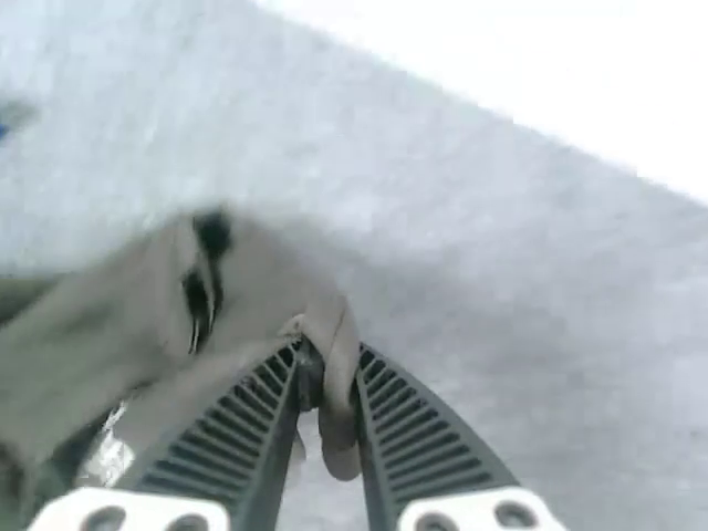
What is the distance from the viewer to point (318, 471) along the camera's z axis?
25.3 cm

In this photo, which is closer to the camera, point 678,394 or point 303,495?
point 303,495

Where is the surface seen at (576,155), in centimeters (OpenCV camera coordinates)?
(13.7, -7.2, 32.5)

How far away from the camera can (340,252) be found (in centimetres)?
28.7

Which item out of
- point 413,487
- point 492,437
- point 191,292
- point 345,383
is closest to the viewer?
point 413,487

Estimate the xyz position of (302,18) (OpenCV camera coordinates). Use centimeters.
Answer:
(-4.1, -16.3, 32.9)

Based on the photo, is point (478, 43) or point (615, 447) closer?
point (615, 447)

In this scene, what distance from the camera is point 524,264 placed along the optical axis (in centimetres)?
29.9

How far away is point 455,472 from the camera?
0.280ft

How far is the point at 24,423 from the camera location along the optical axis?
21.3 cm

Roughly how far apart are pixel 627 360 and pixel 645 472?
6.1 cm

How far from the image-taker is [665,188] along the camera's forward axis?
0.326 m

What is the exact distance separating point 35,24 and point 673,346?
0.430m

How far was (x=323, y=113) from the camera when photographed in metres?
0.311

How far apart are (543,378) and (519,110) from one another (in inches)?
6.81

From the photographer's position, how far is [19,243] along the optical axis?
26.6 cm

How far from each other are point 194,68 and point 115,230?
0.112 metres

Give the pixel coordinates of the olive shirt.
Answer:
[198, 321]
